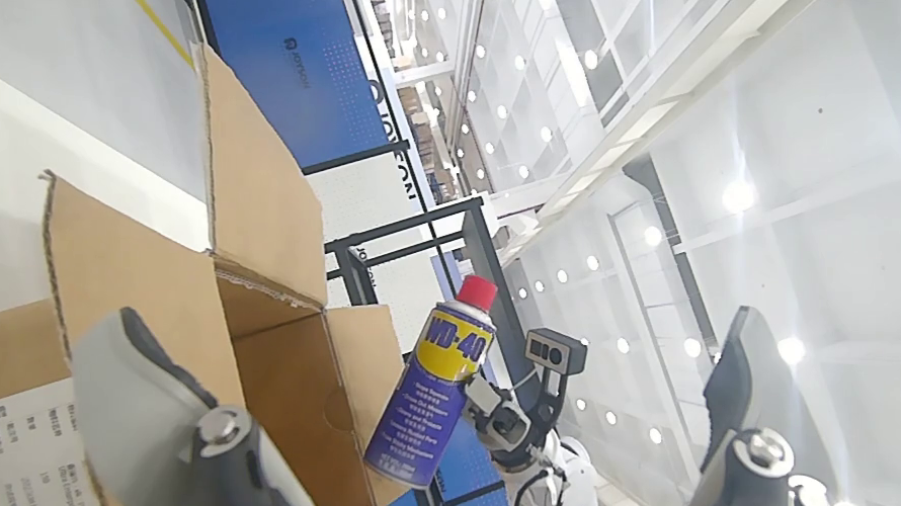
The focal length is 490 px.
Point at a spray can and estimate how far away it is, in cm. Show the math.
Pixel: (436, 383)
Endpoints: (393, 479), (483, 277)
Size in the image = sqrt((483 - 393)^2 + (479 - 277)^2) = 221 px
Actual size: about 20.0 cm
Distance = focal length * actual size / size in the image = 490 * 20.0 / 221 = 44.3 cm
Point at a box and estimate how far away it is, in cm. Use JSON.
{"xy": [2, 415], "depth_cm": 20.3}
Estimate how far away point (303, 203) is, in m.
0.436
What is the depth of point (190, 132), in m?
2.584
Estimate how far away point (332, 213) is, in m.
3.211
